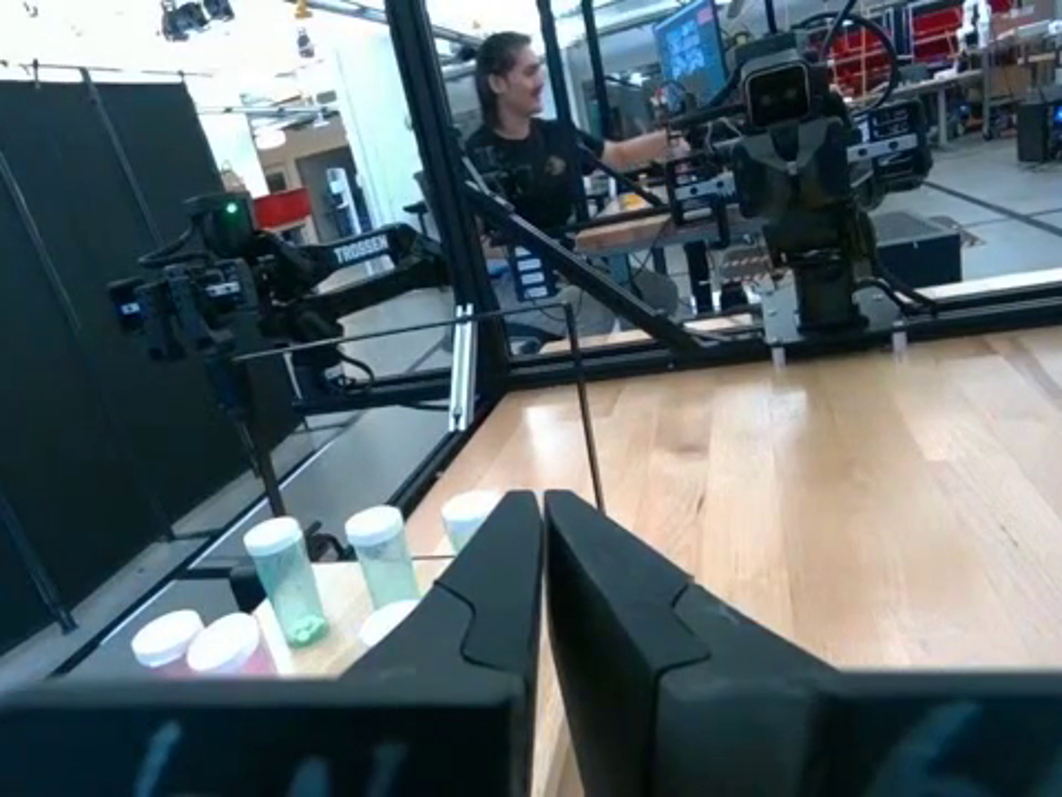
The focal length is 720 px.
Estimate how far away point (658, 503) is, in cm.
50.5
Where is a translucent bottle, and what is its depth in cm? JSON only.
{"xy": [273, 541], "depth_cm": 35.5}
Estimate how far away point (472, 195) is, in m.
0.80
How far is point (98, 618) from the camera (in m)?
2.70
